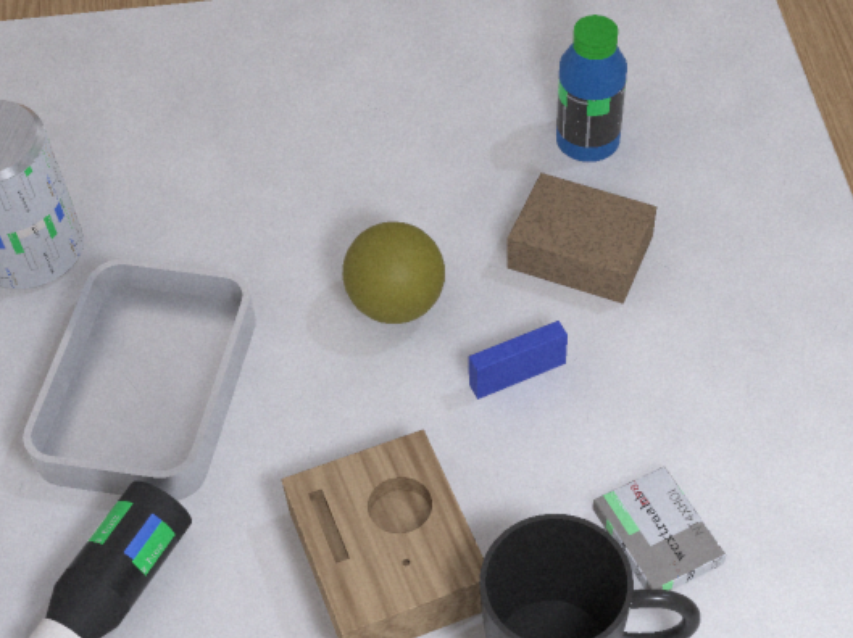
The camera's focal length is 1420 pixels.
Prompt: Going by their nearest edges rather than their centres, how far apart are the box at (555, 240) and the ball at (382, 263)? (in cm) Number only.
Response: 4.7

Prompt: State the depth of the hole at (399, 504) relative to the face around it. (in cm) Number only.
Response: 1.6

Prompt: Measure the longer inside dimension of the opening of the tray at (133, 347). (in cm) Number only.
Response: 14.9

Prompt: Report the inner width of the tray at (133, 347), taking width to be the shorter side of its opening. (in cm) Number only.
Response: 9.9

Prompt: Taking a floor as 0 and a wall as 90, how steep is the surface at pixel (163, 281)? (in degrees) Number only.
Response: 90

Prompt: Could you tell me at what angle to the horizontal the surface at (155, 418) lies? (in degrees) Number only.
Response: 0

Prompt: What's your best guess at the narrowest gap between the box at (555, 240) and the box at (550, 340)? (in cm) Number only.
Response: 5.2

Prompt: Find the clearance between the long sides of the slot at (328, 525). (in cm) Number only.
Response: 0.8

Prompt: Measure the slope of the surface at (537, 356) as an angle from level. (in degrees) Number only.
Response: 90

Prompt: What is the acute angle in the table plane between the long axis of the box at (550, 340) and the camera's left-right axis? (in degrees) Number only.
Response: 25

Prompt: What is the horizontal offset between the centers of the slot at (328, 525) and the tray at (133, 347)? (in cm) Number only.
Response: 17.6

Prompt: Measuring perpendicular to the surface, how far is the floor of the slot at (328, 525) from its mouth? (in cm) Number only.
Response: 1.0

